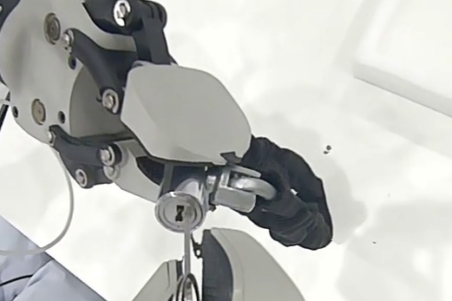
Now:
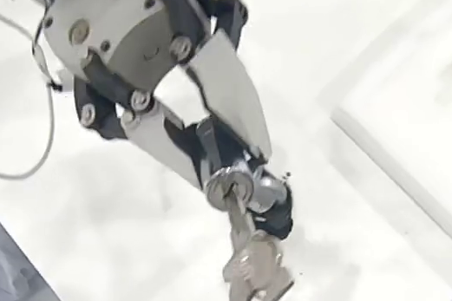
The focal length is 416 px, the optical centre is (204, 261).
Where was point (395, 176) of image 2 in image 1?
[440, 109]
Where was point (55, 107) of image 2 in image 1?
hidden
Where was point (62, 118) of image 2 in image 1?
hidden
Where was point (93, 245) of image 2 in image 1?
hidden
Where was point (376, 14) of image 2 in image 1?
out of view
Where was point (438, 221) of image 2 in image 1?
out of view
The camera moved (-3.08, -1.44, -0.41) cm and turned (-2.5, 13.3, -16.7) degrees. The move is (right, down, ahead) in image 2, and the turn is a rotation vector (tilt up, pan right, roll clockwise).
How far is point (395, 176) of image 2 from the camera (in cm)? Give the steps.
Same point in image 1: (440, 109)
Lens distortion: too large to triangulate
Estimated depth ≈ 40.2 cm
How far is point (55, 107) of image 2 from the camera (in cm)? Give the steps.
Same point in image 1: hidden, so can't triangulate
Estimated depth ≈ 51.2 cm
